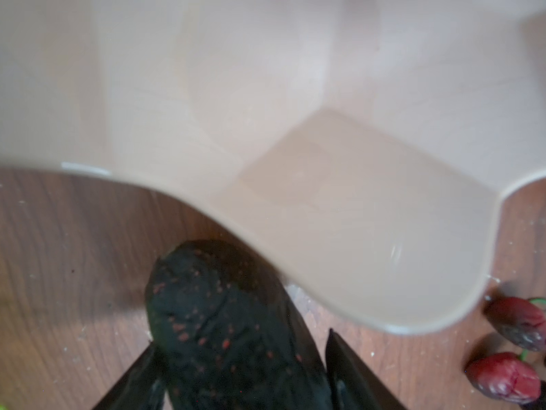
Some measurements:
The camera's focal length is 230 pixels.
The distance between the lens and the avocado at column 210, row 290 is 66 mm.
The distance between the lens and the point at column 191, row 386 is 58 mm.
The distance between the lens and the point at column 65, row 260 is 88 mm.
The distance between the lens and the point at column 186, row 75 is 73 mm.
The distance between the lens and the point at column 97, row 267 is 92 mm.
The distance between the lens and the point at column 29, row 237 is 82 mm.
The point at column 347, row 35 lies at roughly 78 mm from the camera.
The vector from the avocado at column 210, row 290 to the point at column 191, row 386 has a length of 23 mm.
